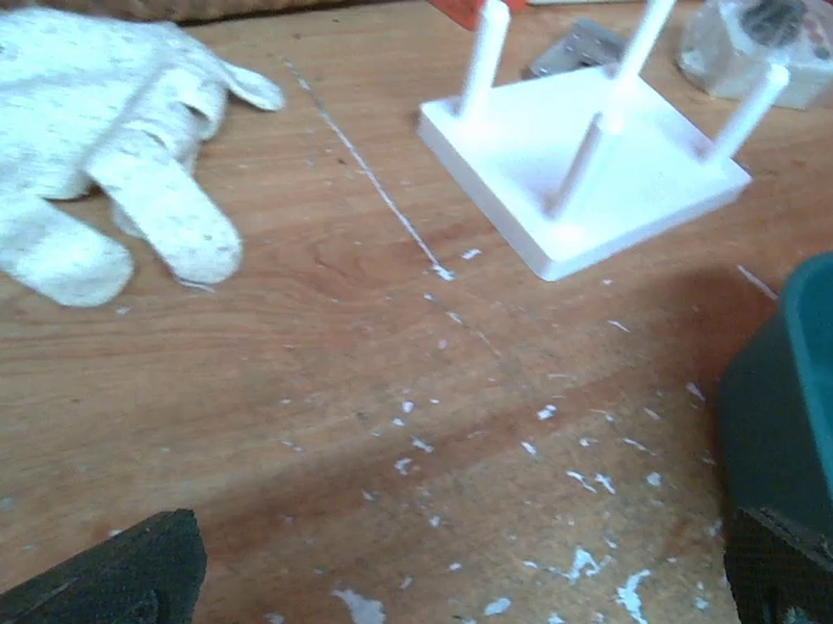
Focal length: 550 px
> Gripper needs to face the pale glove. What's the shift across and up/down? No need to be exact. Answer in a sentence.
In its own frame, the gripper should go toward the pale glove by 15 cm to the left and 6 cm up.
> Work out where to send the fingers, relative to themselves, to reach the small metal bracket near [588, 45]. No need to be exact. Answer in a sentence.
The displacement from the fingertips to the small metal bracket near [588, 45] in the end-effector frame is 8 cm to the right, 9 cm up and 35 cm forward.
> Distance of the pale glove from the lens? No need to be exact. Answer in a sentence.
The scene depth at the pale glove is 23 cm.
